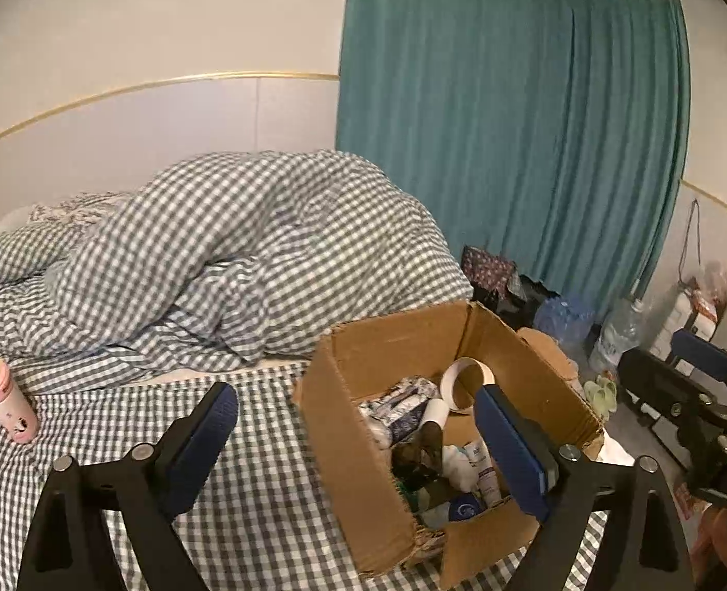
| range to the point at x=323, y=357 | 14.6 in |
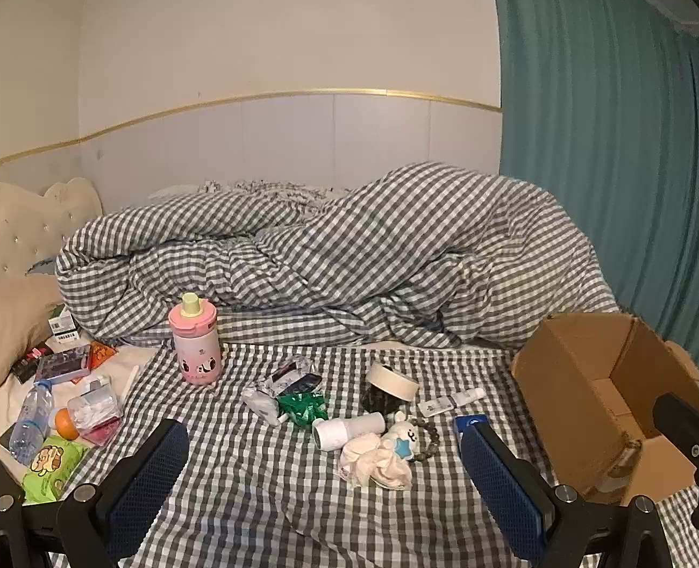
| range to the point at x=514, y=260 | 23.5 in |
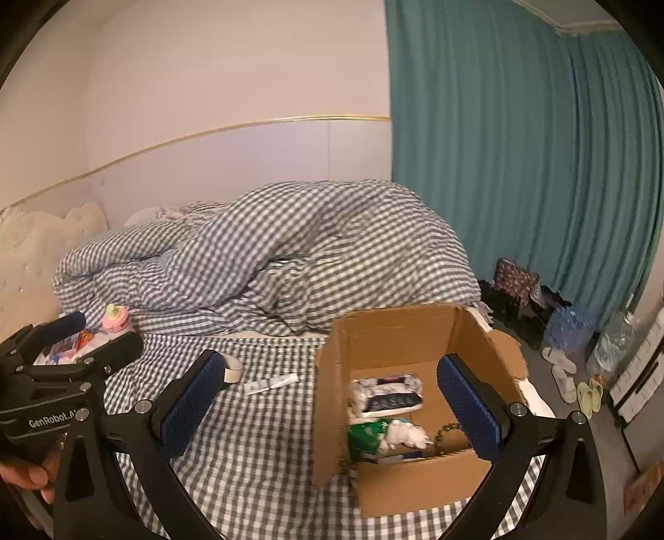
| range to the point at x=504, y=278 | 63.4 in |
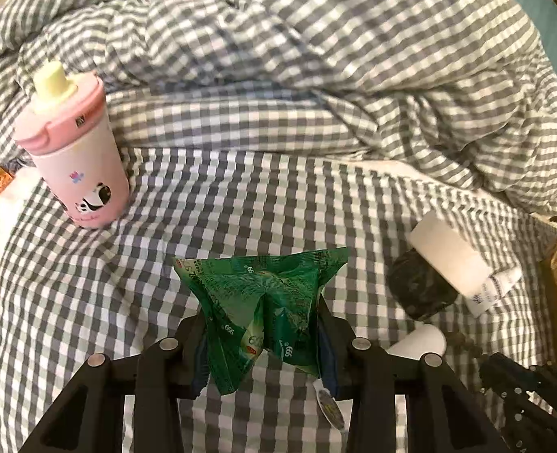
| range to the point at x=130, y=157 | 9.6 in |
